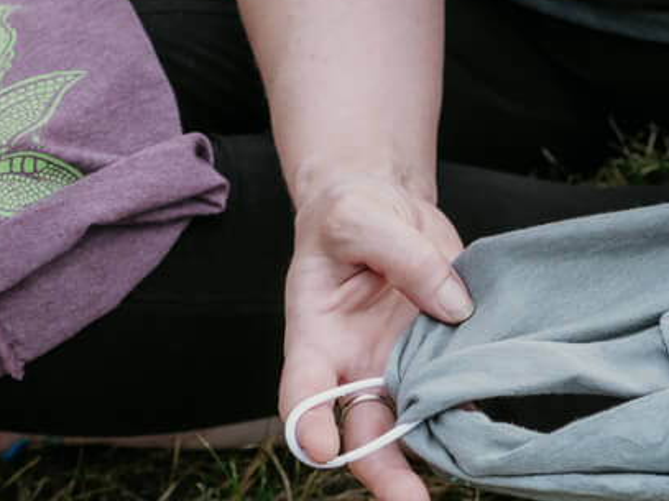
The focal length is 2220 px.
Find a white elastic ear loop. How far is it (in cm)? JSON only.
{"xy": [337, 396], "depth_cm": 106.9}
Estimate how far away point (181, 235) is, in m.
1.227
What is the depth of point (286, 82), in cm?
118.9
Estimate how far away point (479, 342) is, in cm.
108.3
